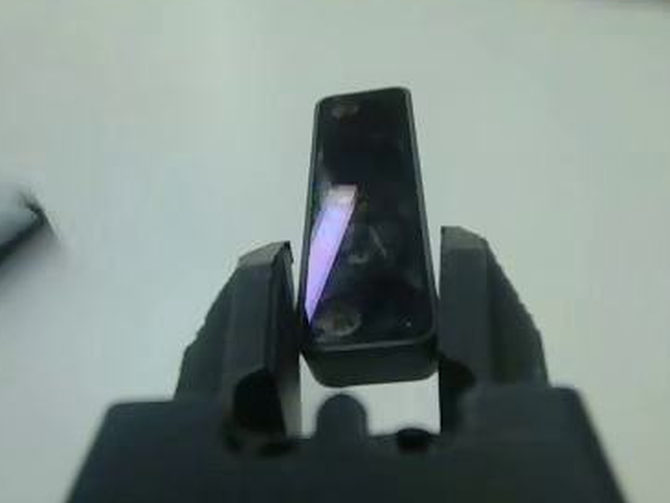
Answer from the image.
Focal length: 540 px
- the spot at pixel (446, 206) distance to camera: 284 mm
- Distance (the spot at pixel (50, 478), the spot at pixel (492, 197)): 233 mm
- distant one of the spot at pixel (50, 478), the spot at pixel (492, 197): The spot at pixel (492, 197)
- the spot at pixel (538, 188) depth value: 297 mm
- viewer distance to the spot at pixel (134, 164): 317 mm
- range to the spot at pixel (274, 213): 279 mm
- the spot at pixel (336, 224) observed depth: 120 mm
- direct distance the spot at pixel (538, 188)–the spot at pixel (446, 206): 57 mm
